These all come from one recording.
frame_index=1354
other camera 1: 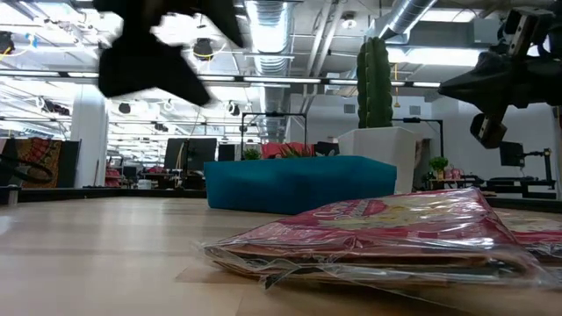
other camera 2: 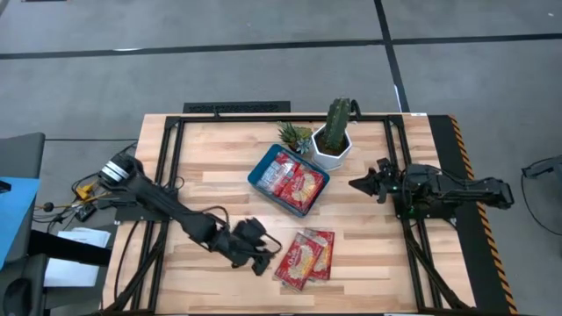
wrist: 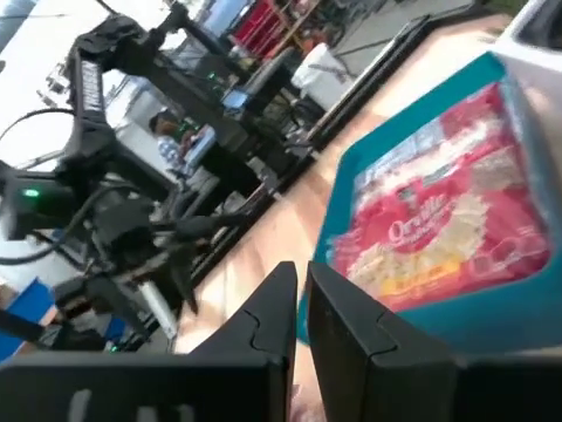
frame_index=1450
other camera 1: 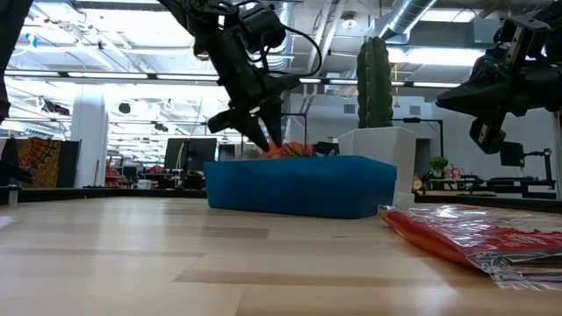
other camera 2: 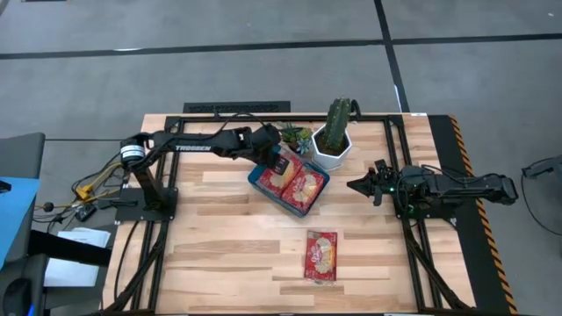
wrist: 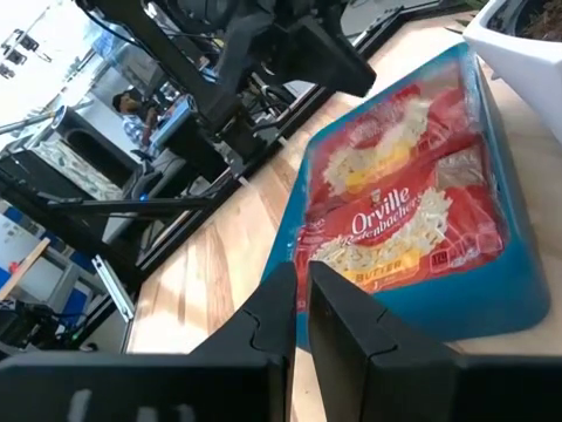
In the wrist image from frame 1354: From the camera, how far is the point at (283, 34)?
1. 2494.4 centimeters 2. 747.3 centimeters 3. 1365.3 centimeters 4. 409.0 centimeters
4.
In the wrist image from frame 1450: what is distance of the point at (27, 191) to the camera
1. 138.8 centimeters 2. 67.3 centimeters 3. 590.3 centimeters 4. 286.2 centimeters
2.
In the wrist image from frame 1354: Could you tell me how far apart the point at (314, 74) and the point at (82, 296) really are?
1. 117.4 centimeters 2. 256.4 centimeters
2.
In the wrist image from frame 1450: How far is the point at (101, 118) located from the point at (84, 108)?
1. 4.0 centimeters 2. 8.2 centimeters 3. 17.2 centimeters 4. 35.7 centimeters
3.
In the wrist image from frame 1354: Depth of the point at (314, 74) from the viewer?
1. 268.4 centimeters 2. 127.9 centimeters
1.
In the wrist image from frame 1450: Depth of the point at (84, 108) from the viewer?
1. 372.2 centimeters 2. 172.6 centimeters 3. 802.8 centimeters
1.
